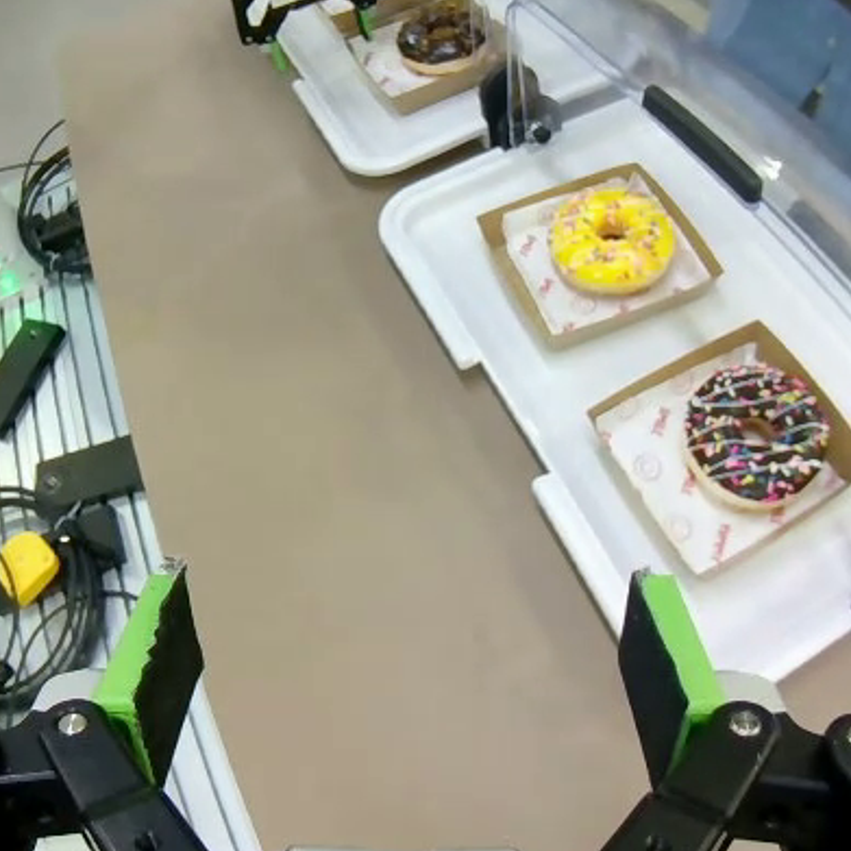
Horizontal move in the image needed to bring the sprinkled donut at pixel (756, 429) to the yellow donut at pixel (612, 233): left.
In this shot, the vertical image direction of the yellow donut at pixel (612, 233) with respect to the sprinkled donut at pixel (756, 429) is up.
